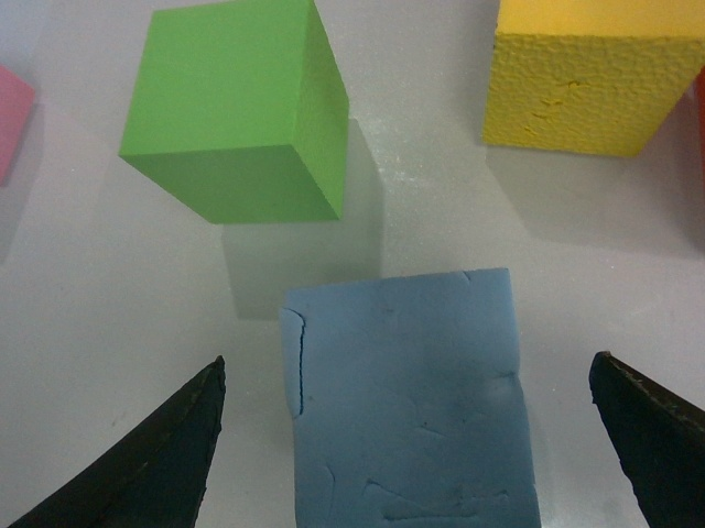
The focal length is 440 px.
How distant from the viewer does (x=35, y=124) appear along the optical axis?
25.2 cm

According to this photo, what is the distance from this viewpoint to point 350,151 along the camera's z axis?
0.675 feet

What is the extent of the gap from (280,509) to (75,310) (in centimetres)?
13.8

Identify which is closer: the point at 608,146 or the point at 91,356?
the point at 608,146

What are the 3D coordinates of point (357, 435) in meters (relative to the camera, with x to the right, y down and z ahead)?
(0.001, 0.040, 0.105)

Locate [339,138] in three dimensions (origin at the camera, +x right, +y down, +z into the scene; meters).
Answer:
(-0.006, -0.057, 0.190)

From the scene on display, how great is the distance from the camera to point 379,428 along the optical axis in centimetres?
10.5

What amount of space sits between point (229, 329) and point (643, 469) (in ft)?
0.516

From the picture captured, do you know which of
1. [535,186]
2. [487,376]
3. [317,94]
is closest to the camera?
[487,376]

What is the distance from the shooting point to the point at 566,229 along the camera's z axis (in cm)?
17.6

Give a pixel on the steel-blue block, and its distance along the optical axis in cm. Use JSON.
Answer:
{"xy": [408, 397], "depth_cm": 10.5}

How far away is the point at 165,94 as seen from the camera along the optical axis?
148mm

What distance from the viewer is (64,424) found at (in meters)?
0.200

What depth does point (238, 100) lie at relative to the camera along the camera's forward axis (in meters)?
0.141

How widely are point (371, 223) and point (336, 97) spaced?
0.055 meters

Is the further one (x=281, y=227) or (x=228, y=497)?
(x=281, y=227)

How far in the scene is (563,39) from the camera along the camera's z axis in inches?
5.07

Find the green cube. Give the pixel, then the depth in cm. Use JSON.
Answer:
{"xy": [237, 110], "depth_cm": 14.0}

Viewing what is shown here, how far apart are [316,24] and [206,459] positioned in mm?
143
